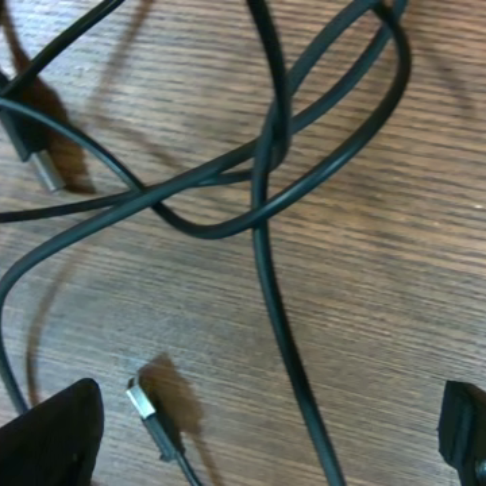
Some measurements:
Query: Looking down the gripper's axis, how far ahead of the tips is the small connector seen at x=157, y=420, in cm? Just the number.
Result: 4.1
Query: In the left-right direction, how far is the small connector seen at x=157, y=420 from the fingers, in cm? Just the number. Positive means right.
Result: -4.2
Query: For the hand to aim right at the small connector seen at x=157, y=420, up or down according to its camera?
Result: down
